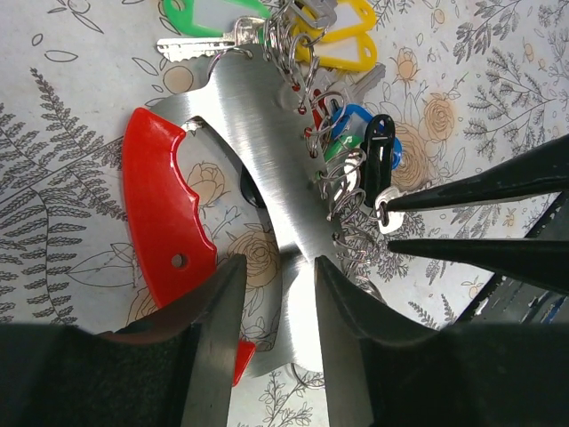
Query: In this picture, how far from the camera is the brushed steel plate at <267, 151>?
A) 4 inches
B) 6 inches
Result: B
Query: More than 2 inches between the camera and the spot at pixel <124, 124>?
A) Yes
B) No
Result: A
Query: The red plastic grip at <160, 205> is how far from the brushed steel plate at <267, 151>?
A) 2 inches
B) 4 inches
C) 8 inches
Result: A
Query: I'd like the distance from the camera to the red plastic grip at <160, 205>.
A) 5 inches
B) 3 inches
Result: A
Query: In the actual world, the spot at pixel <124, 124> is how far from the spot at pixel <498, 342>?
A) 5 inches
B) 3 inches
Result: A
